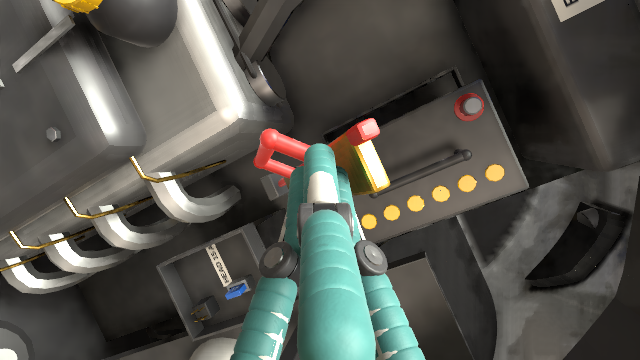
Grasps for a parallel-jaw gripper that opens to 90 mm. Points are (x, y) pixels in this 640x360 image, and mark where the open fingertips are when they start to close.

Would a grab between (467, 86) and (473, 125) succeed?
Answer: Yes

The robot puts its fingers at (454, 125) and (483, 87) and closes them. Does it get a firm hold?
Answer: Yes

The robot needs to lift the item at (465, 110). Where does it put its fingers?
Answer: [[461, 88], [475, 124]]

